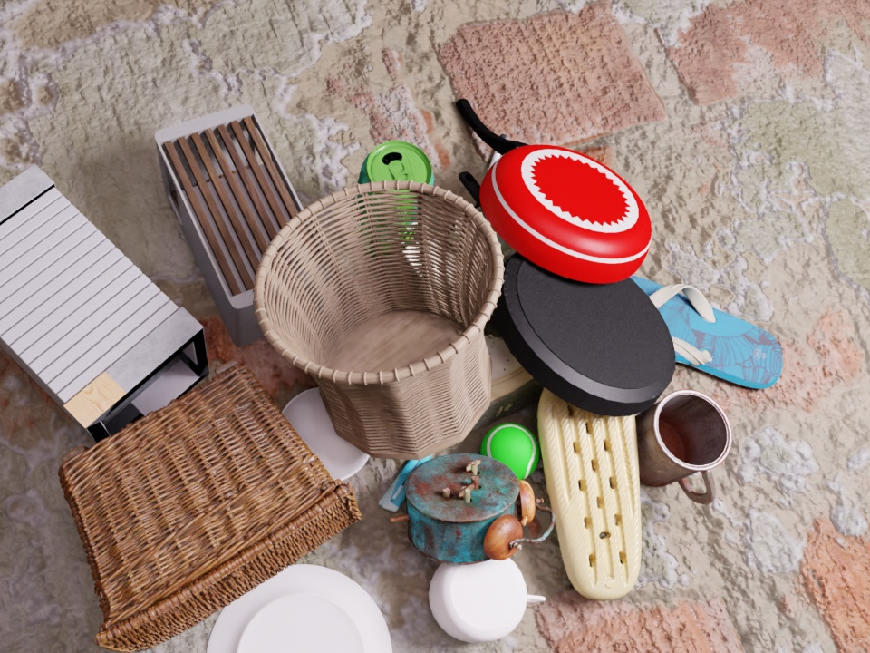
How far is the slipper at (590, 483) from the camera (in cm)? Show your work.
Edge pixels: (582, 409), (598, 600)
Physical span across the view ≈ 21.2 cm
Apparent span = √((598 − 582)² + (600 − 409)²) = 192 px
Focal length ≈ 830 px
Depth = focal length × physical span / apparent span = 830 × 21.2 / 192 = 91.6 cm
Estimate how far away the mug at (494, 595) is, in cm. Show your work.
Edge pixels: (428, 600), (545, 600)
Physical span across the view ≈ 12.1 cm
Apparent span = 545 − 428 = 117 px
Depth = focal length × physical span / apparent span = 830 × 12.1 / 117 = 85.8 cm
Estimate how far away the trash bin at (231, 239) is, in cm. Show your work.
Edge pixels: (169, 126), (260, 340)
Physical span across the view ≈ 26.3 cm
Apparent span = √((260 − 169)² + (340 − 126)²) = 233 px
Depth = focal length × physical span / apparent span = 830 × 26.3 / 233 = 93.7 cm
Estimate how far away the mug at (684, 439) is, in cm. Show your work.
Edge pixels: (693, 390), (693, 501)
Physical span across the view ≈ 12.5 cm
Apparent span = 501 − 390 = 111 px
Depth = focal length × physical span / apparent span = 830 × 12.5 / 111 = 93.5 cm
